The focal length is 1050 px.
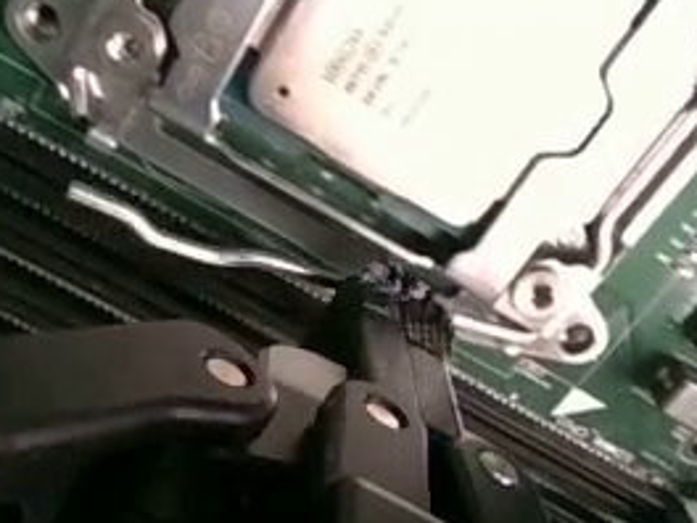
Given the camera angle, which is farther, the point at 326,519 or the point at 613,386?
the point at 613,386

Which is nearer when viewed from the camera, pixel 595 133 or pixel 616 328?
pixel 595 133

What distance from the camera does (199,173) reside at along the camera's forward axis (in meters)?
0.155

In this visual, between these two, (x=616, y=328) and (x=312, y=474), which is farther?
(x=616, y=328)

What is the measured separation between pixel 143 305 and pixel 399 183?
4.6 centimetres

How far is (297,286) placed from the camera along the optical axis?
0.164 metres

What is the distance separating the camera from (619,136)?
5.84 inches

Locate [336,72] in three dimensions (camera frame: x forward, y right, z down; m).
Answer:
(0.144, -0.002, -0.025)

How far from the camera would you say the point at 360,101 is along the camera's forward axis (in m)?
0.145

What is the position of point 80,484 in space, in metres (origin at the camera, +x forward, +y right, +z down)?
(0.100, -0.026, 0.022)

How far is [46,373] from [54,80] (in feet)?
0.219

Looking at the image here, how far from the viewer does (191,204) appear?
159 millimetres

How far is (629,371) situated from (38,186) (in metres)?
0.098

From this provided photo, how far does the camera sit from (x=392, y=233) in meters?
0.159

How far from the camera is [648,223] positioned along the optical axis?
6.14 inches

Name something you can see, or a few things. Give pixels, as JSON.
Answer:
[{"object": "thin bent wire locking lever", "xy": [183, 246]}]

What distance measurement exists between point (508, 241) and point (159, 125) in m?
0.053

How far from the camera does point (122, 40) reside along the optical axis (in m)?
0.144
